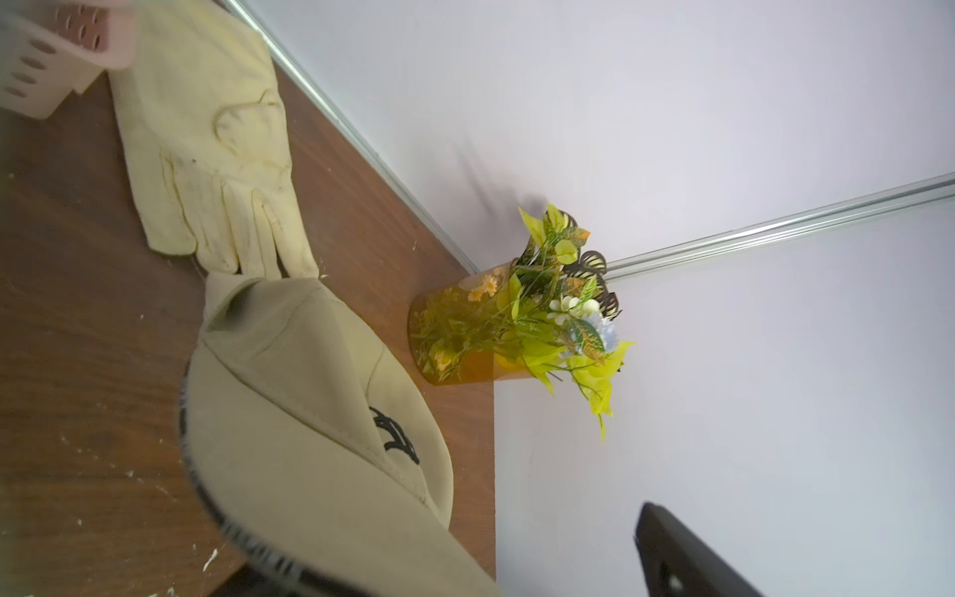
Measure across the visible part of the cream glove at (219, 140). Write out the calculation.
Real size ≈ 14.1 cm
Edge pixels: (126, 161), (285, 127)
Size in pixels = √((285 - 126)² + (161 - 127)²) = 163 px
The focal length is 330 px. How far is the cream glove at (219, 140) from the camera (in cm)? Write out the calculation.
Distance from the camera = focal length · real size / size in pixels = 330 · 14.1 / 163 = 28.5 cm
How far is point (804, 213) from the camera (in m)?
0.555
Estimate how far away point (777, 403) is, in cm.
51.5
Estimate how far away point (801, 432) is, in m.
0.491
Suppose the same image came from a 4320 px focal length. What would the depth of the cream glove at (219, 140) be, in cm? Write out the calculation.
Distance from the camera = focal length · real size / size in pixels = 4320 · 14.1 / 163 = 373.7 cm
